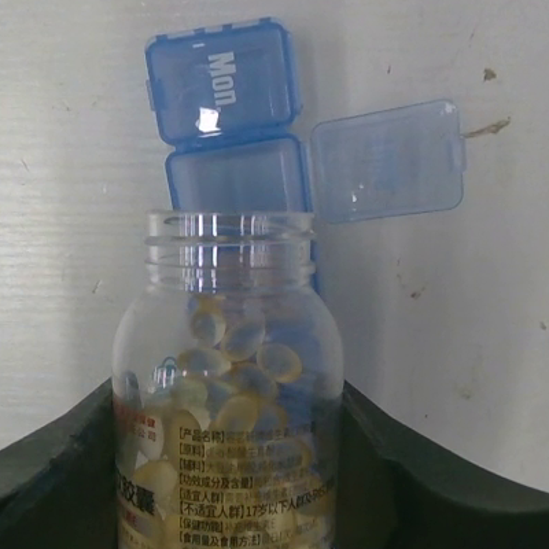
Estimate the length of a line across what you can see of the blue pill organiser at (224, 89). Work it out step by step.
Physical size ≈ 8.0 cm
Edge pixels: (154, 109), (459, 132)
Size in the image = √((459 − 154)² + (132 − 109)²) = 306 px
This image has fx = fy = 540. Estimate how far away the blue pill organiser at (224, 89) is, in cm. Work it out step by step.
Depth = focal length × physical size ÷ size in the image = 540 × 8.0 ÷ 306 = 14.1 cm
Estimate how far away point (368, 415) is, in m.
0.11
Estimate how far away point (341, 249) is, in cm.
17.7
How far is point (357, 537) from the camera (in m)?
0.10
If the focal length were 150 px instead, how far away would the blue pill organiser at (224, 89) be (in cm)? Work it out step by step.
Depth = focal length × physical size ÷ size in the image = 150 × 8.0 ÷ 306 = 3.9 cm
